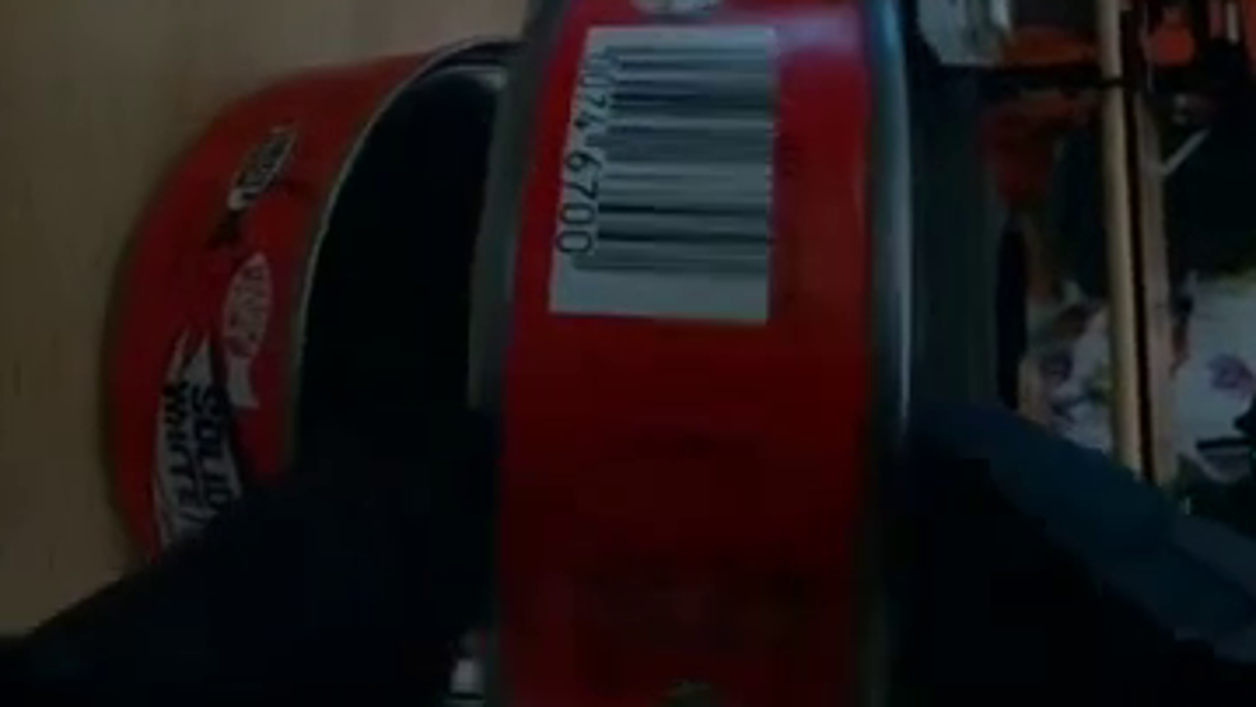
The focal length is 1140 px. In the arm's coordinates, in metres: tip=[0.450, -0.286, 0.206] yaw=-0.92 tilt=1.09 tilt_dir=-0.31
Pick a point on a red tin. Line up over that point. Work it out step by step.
Red tin: pixel (701, 334)
Spot straight below the gripper: (191, 391)
Error right in the picture ~ -0.021 m (measured parallel to the ground, though from here the point appears right of the landing spot)
Error up in the picture ~ 0.004 m
Picture right, in the arm's axes = (cos(yaw), sin(yaw)) = (cos(-0.92), sin(-0.92)) = (0.606, -0.796)
Picture up, in the arm's axes = (-sin(yaw), cos(yaw)) = (0.796, 0.606)
Move = error right * picture right + error up * picture up = -0.021 * (0.606, -0.796) + 0.004 * (0.796, 0.606) = (-0.010, 0.019) m
Target = tip + move = (0.450, -0.286) + (-0.010, 0.019) = (0.440, -0.267) m
Distance to move = sqrt((-0.010)**2 + 0.019**2) = 0.021 m
Lined up before moving (within 0.02 m)? 0.021 >= 0.02, so no
